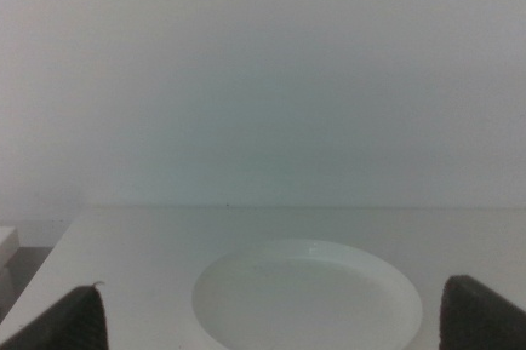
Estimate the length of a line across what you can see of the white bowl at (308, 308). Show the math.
True size ≈ 18.0 cm
Edge pixels: (194, 312), (421, 312)
Apparent size = 421 − 194 = 227 px
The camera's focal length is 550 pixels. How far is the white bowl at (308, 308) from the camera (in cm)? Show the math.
Depth = focal length × true size ÷ apparent size = 550 × 18.0 ÷ 227 = 43.6 cm
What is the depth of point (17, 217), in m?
0.67
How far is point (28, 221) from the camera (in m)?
0.67
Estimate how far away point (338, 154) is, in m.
0.64
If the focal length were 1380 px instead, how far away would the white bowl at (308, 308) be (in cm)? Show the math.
Depth = focal length × true size ÷ apparent size = 1380 × 18.0 ÷ 227 = 109.4 cm
